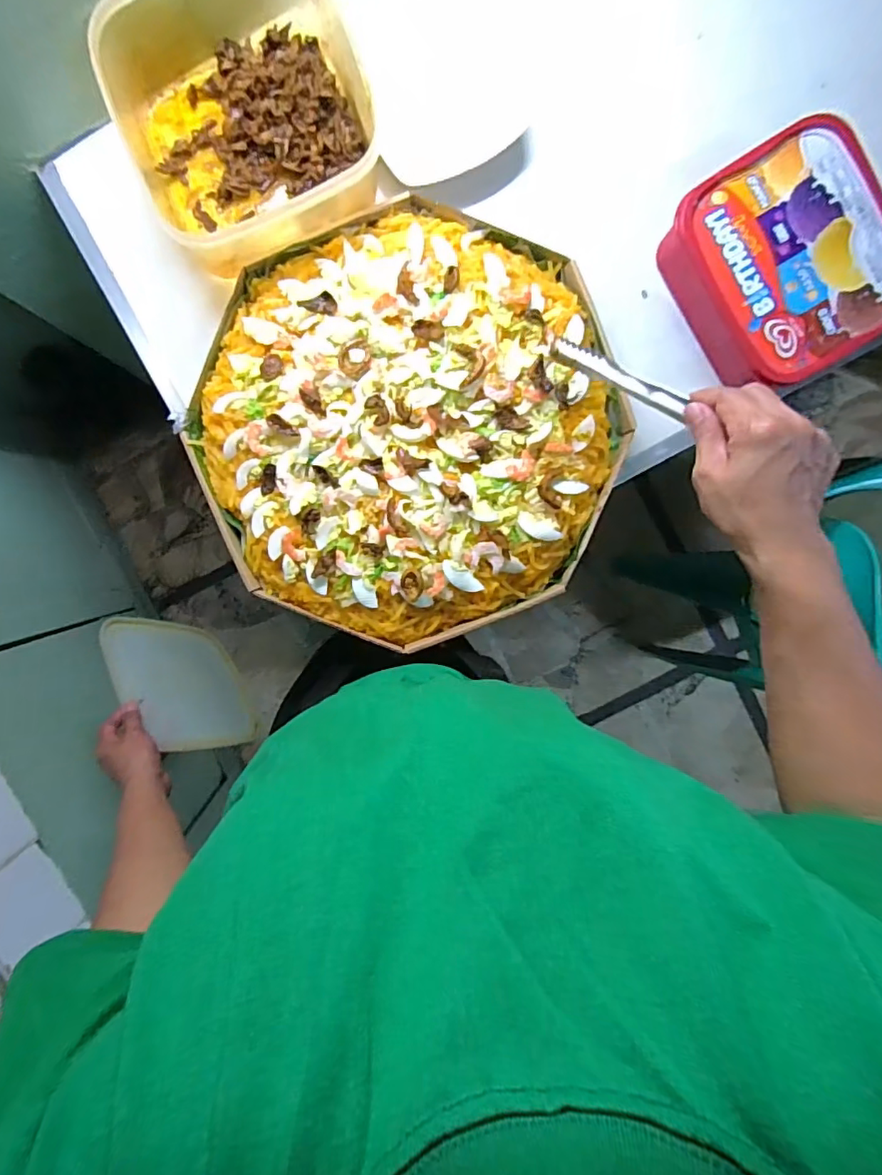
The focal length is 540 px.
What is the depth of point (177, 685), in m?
0.723
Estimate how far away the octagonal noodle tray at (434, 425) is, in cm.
52.9
